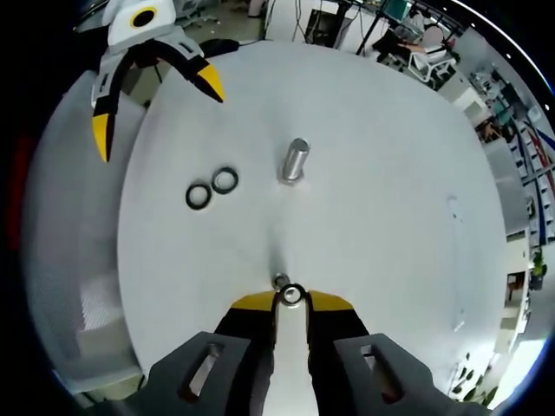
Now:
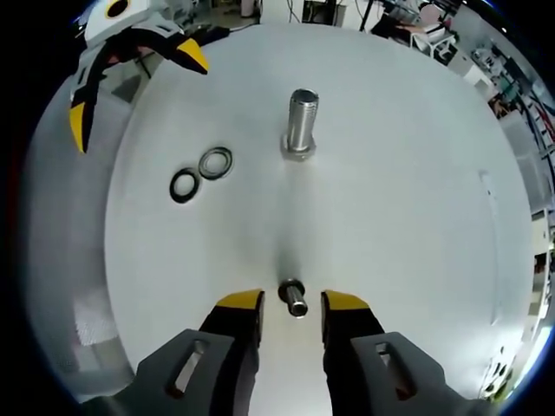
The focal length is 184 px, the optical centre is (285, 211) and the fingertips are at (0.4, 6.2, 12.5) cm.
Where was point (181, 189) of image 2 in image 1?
[195, 199]
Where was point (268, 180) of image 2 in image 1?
[266, 200]
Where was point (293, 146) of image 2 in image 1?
[286, 175]
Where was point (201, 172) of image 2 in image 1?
[213, 187]
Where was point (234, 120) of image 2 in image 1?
[242, 143]
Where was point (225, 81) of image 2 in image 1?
[234, 102]
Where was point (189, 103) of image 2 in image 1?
[201, 120]
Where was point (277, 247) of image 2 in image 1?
[270, 254]
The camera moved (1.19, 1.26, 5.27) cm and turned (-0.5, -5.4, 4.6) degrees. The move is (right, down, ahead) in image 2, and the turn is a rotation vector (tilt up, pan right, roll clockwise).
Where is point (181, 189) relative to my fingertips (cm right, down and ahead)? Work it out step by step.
Match in image 1: (195, 199)
Lens distortion: too large to triangulate
Estimated depth ≈ 15.5 cm
Right of the camera ≈ -9.9 cm
Down from the camera ≈ -2.1 cm
Offset = (right, down, depth) − fingertips = (-9.9, -2.1, 15.5) − (0.4, 6.2, 12.5) = (-10.3, -8.3, 3.0) cm
Between the fingers? no
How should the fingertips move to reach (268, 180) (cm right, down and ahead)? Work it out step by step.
Match in image 1: (266, 200)
Lens distortion: small
Corrected for the turn = (266, 200) rotated by (0.5, 5.4, -4.6) degrees = (283, 199)
Shift in y = 199 − 180 = 19 px
Pixels from centre = 199 − 211 = -12 px
Depth = (focal length × move down − pixels from centre × move ahead) / shift = (184 × 1.26 − (-12) × 5.27) / 19 = (231.84 − (-63.24)) / 19 = 295.08 / 19 = 15.5 cm
Right of the camera = (x − centre x) × depth / focal length = (268 − 285) × 15.5 / 184 = -1.4 cm
Down from the camera = (y − centre y) × depth / focal length = (180 − 211) × 15.5 / 184 = -2.6 cm
Offset = (right, down, depth) − fingertips = (-1.4, -2.6, 15.5) − (0.4, 6.2, 12.5) = (-1.8, -8.8, 3.0) cm
Between the fingers? no
